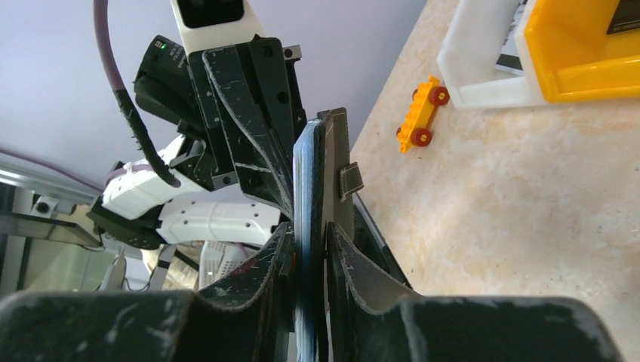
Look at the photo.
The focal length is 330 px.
- At what distance from the camera does the surface at 483,92 appear?
- ~34.6 cm.
- Say whether the surface at 204,85 sits closer to the lens than the surface at 484,59 does.
- Yes.
- What is the distance between the camera and the surface at 399,16?
- ~69.6 cm.
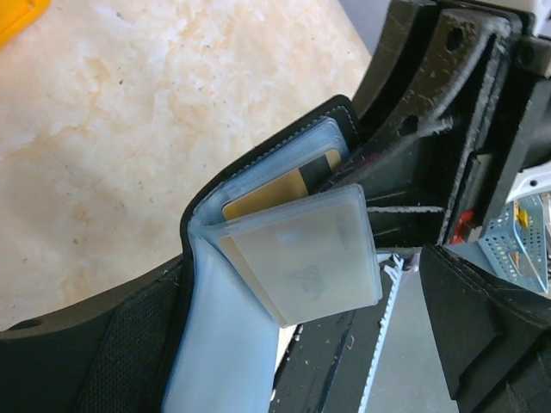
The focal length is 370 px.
- At what distance from the camera does the surface at 326,374 appear?
- ~37.4 cm.
- Say whether the surface at 56,374 sits closer to the lens than the surface at 441,220 does.
- Yes.
- What is the distance between the camera and the surface at 70,369?
- ~7.2 cm.
